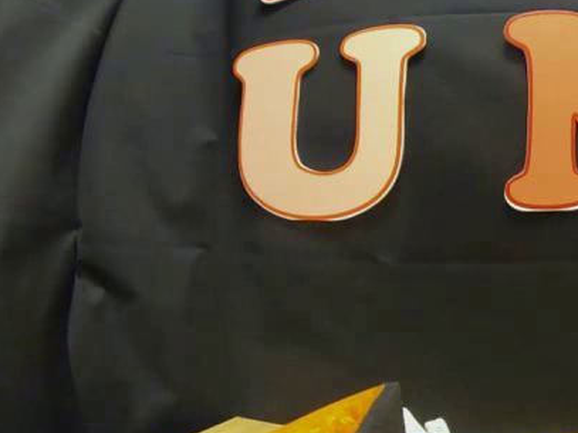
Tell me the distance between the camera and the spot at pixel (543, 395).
0.527 m.
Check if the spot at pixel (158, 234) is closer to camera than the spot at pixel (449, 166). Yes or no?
No.
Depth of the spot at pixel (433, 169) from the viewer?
0.576 m.
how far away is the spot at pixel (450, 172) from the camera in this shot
0.565 m.
